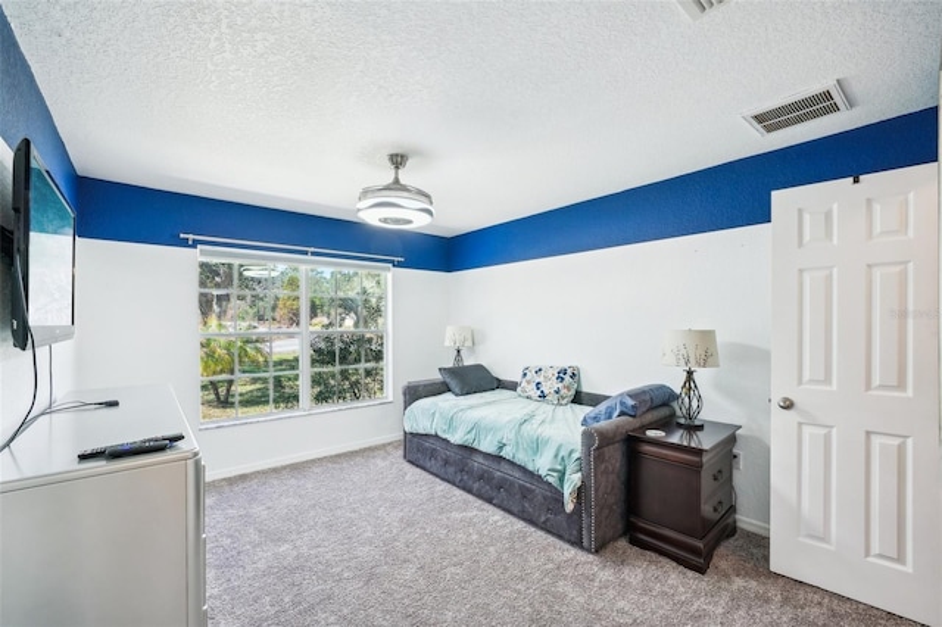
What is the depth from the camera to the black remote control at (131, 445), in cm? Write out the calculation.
Edge pixels: (77, 458), (184, 438)
Actual span across the view ≈ 28.5 cm
Apparent span = √((184 - 77)² + (458 - 438)²) = 109 px
Focal length ≈ 410 px
Depth = focal length × actual span / apparent span = 410 × 28.5 / 109 = 107.2 cm
